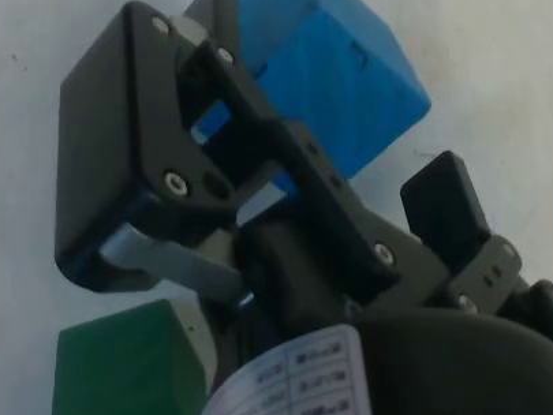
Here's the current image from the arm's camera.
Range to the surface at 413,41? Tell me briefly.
In this image, the depth of the surface at 413,41 is roughly 279 millimeters.
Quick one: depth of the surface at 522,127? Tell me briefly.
From the lens, the surface at 522,127 is about 308 millimeters away.
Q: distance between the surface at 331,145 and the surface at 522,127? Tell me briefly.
The surface at 331,145 and the surface at 522,127 are 102 millimeters apart.
